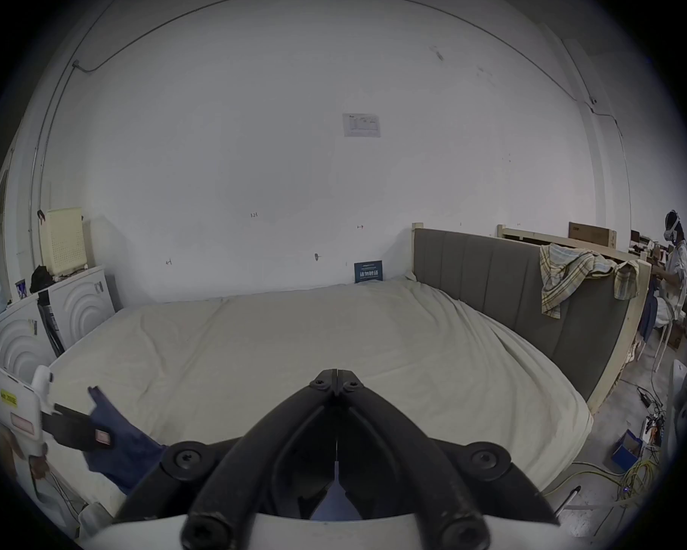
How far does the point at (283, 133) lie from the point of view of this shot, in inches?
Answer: 41in
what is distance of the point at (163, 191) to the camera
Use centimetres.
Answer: 98cm
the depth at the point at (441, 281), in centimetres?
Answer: 94cm
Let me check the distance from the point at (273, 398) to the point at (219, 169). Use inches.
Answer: 48in
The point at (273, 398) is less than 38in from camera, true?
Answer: yes
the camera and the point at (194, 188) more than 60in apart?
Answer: no
